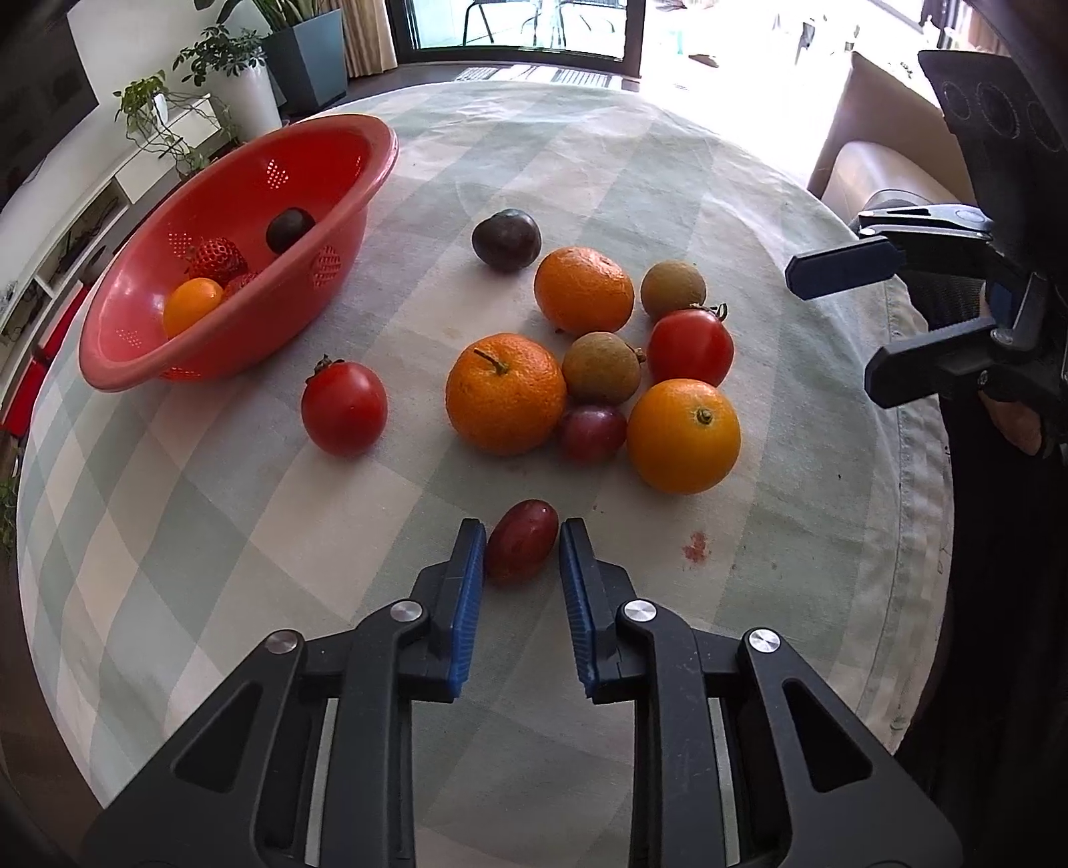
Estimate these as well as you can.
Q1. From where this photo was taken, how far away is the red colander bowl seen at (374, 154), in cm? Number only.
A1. 14.6

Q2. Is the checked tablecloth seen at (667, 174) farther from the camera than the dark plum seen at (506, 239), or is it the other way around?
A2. checked tablecloth

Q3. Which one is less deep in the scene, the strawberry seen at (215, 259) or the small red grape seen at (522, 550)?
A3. small red grape

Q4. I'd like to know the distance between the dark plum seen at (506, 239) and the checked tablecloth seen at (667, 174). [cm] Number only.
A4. 13.9

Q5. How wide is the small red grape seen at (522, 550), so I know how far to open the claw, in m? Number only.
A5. 0.018

